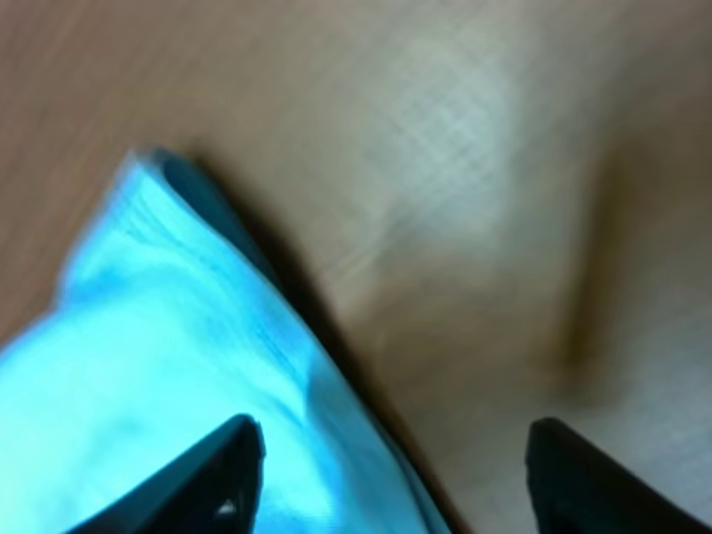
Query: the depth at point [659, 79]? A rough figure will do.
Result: About 3 in
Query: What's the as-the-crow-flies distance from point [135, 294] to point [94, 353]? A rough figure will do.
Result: About 1 in
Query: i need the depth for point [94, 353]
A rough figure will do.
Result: About 6 in
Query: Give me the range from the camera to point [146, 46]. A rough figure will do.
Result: About 5 in
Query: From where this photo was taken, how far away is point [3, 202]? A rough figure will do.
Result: About 6 in
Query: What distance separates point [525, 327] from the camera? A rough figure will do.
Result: About 4 in
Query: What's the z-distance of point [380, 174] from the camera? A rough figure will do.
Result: About 4 in
